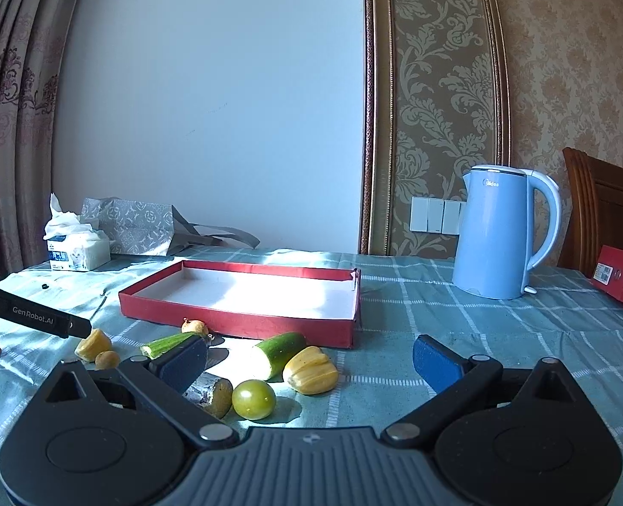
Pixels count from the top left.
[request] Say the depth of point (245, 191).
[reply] 91.2 centimetres.
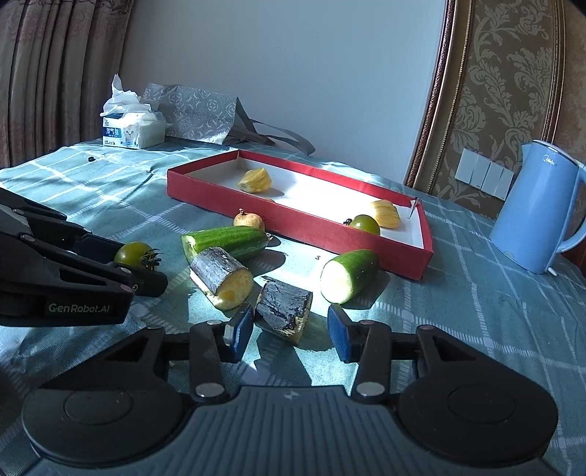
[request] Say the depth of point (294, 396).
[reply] 5.5 centimetres.
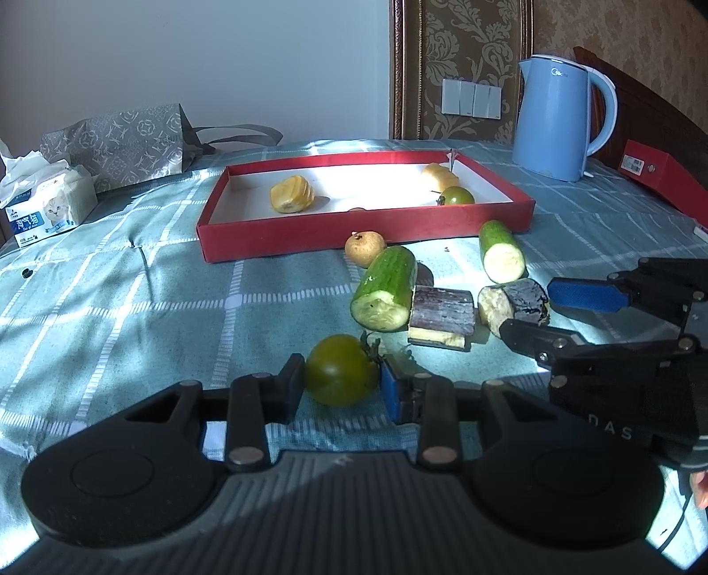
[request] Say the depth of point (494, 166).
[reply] 50.1 centimetres.
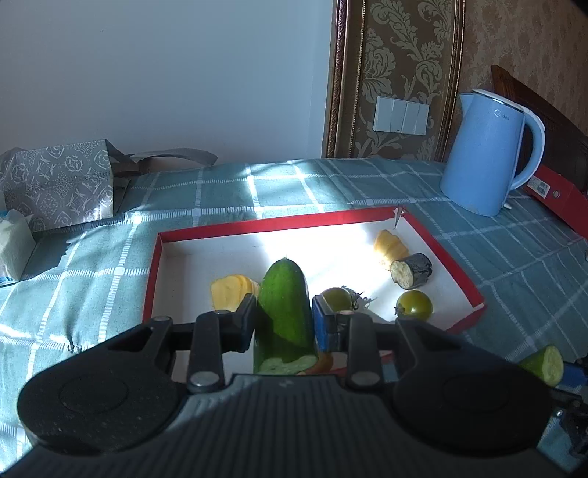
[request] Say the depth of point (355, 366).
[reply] 6.5 centimetres.
